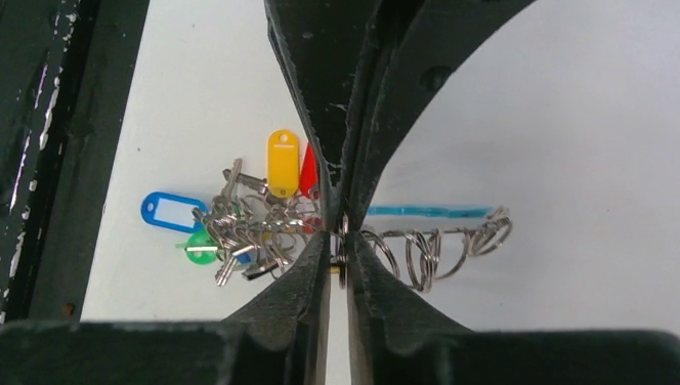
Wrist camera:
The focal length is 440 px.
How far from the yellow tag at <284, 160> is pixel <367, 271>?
As the crow flies, pixel <367, 271> to the yellow tag at <284, 160> is 22.1 cm.
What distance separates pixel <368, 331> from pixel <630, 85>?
distance from pixel <368, 331> to pixel <630, 85> is roughly 45.9 cm
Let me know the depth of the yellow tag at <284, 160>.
The yellow tag at <284, 160> appears at a camera distance of 31.6 cm.
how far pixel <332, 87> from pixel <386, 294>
The distance separating pixel <332, 87> and pixel <386, 294> is roughly 4.8 cm.
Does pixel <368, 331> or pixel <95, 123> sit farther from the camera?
In this photo, of pixel <368, 331> and pixel <95, 123>, the more distant one is pixel <95, 123>.
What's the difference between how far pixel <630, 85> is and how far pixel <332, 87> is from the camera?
The depth of pixel <630, 85> exceeds that of pixel <332, 87> by 31.6 cm.
